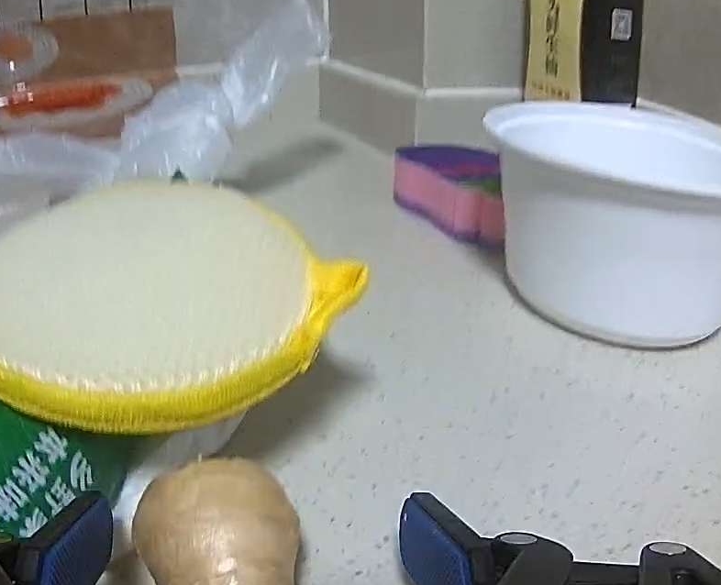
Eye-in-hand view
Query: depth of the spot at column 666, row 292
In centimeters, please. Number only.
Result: 26.0
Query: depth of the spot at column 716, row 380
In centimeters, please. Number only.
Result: 26.1
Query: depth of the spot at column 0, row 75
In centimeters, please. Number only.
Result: 53.2
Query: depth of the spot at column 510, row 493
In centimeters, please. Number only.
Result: 20.0
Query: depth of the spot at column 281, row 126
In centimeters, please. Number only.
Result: 62.6
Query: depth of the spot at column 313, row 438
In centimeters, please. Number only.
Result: 22.1
